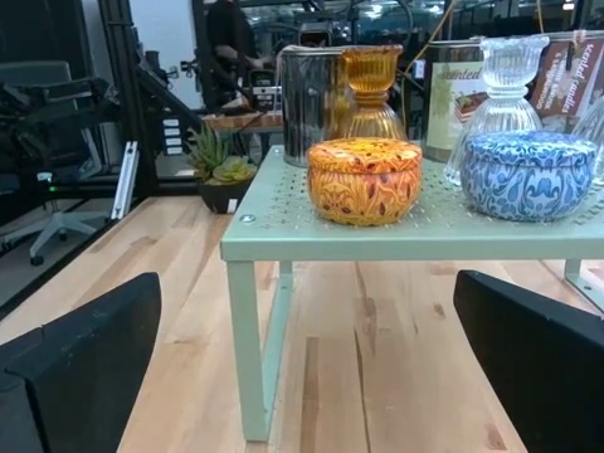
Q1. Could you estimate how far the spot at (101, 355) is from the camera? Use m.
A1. 0.073 meters.

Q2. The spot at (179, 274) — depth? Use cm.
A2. 48.1 centimeters.

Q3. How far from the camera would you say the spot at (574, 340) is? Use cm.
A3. 7.3 centimeters.

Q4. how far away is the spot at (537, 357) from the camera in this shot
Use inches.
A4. 3.2 inches.

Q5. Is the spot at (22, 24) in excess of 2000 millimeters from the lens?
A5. Yes.

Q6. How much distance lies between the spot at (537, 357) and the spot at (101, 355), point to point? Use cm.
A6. 8.4 centimeters.

